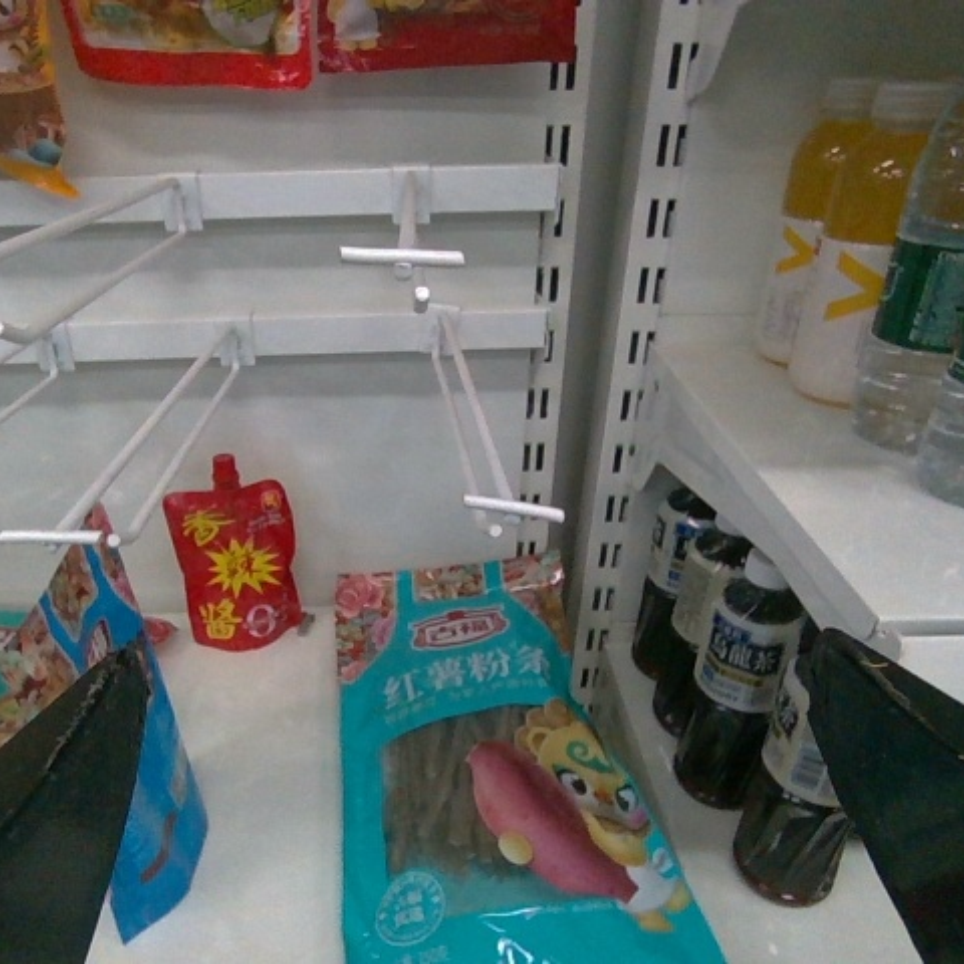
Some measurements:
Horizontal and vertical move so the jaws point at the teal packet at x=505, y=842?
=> right: 0.054 metres, down: 0.330 metres
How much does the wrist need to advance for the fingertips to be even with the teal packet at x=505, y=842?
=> 0.221 metres
